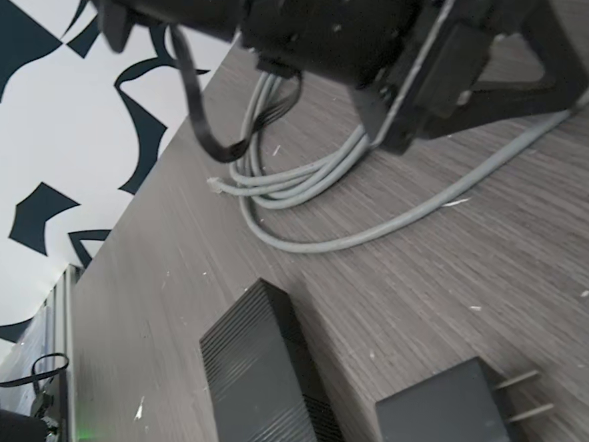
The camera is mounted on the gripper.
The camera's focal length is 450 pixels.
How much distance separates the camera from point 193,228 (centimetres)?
45.2 centimetres

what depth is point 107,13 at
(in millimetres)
175 millimetres

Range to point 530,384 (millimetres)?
182 millimetres

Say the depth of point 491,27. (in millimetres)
174 millimetres

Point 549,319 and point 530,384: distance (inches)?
1.1 inches

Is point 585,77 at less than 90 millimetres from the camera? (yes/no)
No

